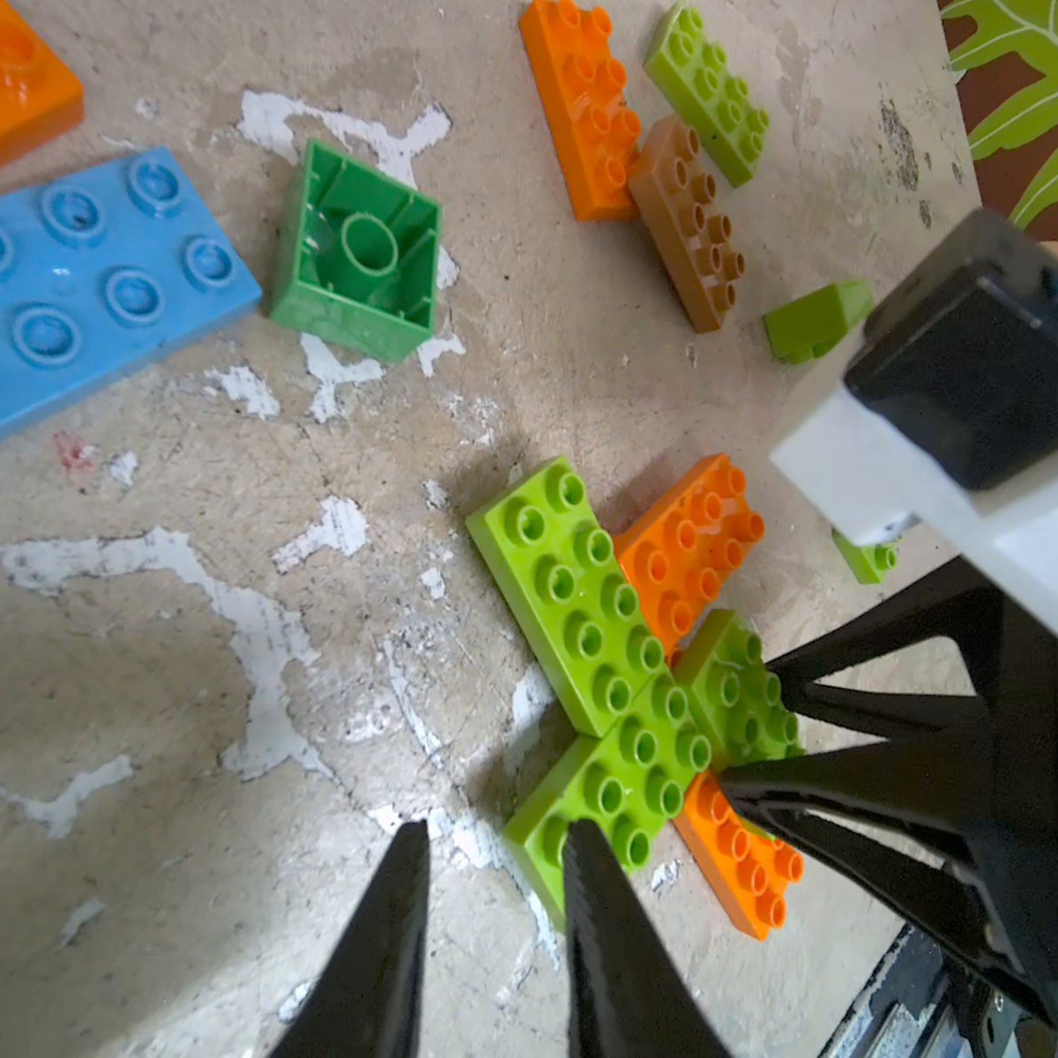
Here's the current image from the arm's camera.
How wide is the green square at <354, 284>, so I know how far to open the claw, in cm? Around 3.4 centimeters, I'd say.
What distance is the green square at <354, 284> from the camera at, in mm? Approximately 130 millimeters.
